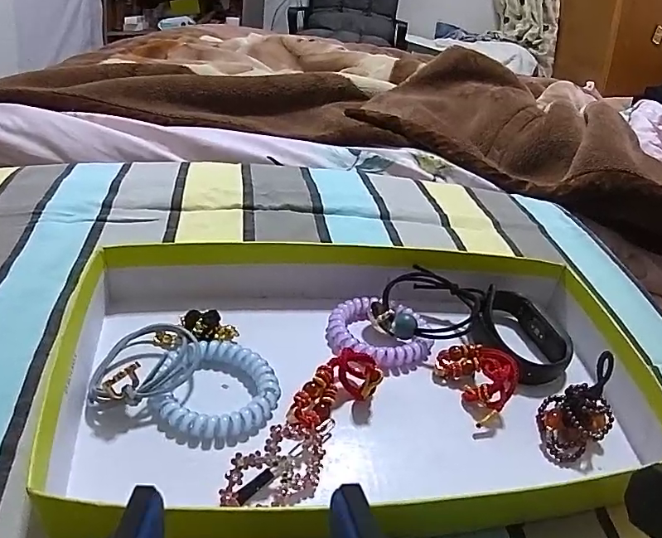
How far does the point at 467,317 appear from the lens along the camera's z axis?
0.290 metres

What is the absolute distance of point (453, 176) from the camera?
619 mm

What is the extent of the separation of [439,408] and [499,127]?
1.914ft

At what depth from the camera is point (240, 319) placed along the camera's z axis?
0.255 m

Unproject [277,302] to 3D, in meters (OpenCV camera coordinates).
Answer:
(-0.029, 0.018, 0.271)

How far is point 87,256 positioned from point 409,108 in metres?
0.560

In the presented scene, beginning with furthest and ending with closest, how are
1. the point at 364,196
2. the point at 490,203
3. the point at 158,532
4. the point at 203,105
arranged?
the point at 203,105 > the point at 490,203 > the point at 364,196 > the point at 158,532

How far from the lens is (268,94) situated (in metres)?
0.762

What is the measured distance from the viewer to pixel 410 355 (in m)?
0.242

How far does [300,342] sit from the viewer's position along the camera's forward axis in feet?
0.811

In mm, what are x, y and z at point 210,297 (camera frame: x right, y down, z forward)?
(-64, 14, 265)

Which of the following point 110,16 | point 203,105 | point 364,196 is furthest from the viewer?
point 110,16

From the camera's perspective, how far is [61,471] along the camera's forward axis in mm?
155

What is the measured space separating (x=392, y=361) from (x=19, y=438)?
171 millimetres

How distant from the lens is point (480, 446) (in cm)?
20.9

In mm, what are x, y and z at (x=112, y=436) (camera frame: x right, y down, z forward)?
(-87, 65, 181)

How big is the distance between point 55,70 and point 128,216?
0.530 metres

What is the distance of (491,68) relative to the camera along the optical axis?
0.808 metres

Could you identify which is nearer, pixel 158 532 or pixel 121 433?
pixel 158 532

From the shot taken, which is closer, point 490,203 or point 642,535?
point 642,535

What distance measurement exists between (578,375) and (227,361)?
19.7cm

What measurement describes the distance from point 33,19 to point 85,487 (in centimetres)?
208.8
